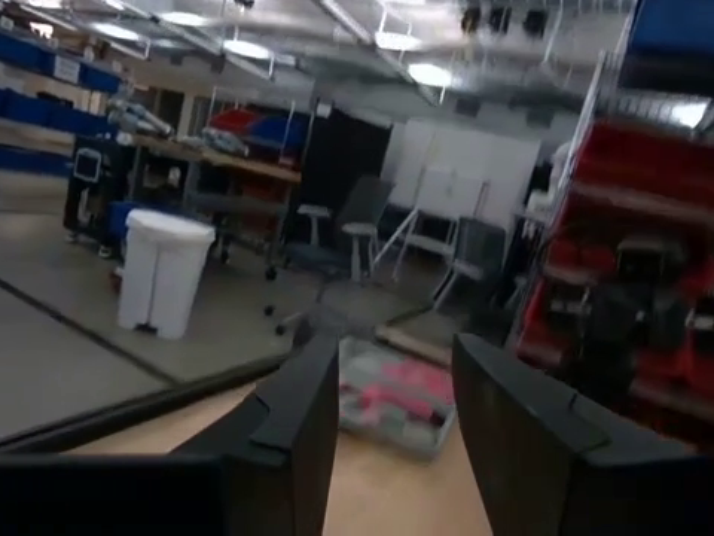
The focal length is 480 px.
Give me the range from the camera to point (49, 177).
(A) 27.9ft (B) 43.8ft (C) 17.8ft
C
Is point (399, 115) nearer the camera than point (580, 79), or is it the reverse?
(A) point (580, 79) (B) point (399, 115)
A
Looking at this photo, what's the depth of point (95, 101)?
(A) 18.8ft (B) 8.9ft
A
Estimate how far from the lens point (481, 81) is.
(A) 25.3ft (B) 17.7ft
B
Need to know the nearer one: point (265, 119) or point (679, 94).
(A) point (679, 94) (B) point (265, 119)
A
